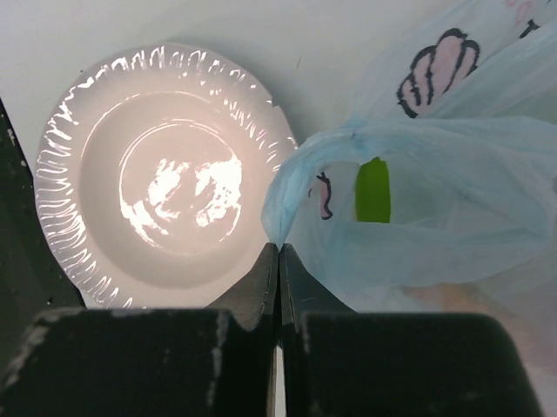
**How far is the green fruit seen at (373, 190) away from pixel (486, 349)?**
approx. 0.235m

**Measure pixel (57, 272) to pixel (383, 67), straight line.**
approx. 0.333m

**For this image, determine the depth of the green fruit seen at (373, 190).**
approx. 0.261m

